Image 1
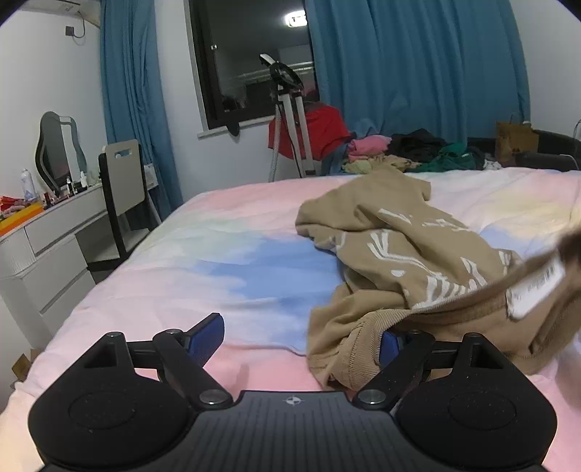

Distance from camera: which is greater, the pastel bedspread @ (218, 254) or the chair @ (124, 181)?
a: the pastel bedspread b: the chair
b: the chair
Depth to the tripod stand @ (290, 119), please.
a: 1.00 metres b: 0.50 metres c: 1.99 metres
a: 1.00 metres
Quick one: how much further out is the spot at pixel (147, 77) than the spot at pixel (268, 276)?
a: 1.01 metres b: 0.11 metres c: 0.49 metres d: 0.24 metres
a: 1.01 metres
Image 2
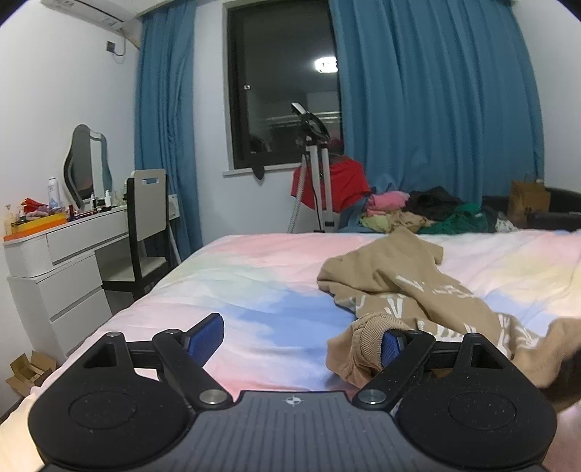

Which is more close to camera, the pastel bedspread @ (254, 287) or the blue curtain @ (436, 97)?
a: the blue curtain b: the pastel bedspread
b: the pastel bedspread
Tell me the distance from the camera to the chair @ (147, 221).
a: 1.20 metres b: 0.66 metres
a: 1.20 metres
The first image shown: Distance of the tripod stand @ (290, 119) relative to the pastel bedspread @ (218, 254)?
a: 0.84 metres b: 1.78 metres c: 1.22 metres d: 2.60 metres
a: 0.84 metres
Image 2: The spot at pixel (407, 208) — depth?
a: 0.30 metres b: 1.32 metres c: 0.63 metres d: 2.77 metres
b: 1.32 metres
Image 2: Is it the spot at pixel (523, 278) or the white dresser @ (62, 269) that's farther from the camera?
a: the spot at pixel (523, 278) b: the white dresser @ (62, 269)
b: the white dresser @ (62, 269)
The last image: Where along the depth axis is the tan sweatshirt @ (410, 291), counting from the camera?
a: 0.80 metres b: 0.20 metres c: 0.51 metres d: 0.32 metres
d: 0.32 metres
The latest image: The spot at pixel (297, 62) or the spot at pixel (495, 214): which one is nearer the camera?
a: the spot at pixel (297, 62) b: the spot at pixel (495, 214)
b: the spot at pixel (495, 214)
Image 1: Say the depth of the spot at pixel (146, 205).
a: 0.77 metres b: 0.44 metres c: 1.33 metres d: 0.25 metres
c: 1.33 metres
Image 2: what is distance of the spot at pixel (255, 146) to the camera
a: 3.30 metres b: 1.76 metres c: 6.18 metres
b: 1.76 metres
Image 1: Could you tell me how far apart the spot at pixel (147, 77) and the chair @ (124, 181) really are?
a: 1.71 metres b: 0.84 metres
b: 0.84 metres
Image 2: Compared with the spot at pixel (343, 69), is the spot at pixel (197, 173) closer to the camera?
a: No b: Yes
a: No
